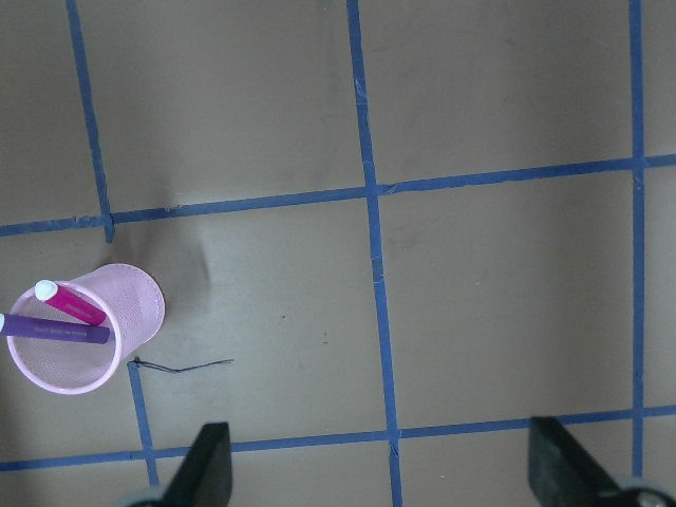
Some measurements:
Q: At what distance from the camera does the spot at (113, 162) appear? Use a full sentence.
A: Along the camera's viewing axis, the spot at (113, 162) is 44.8 cm out.
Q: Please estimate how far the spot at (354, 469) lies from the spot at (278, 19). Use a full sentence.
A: The real-world distance between the spot at (354, 469) and the spot at (278, 19) is approximately 43.0 cm.
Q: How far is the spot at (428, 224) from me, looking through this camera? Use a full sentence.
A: The range from the camera to the spot at (428, 224) is 45.0 cm.
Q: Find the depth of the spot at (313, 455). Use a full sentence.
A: Relative to the camera, the spot at (313, 455) sits at a depth of 49.1 cm.
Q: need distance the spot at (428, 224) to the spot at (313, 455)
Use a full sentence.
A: The spot at (313, 455) lies at a distance from the spot at (428, 224) of about 25.6 cm.
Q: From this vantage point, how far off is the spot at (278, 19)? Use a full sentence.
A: The spot at (278, 19) sits 42.4 cm from the camera.
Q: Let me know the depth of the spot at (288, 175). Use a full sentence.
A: The depth at the spot at (288, 175) is 44.6 cm.
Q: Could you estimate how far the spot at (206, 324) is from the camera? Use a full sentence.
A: Along the camera's viewing axis, the spot at (206, 324) is 47.1 cm out.
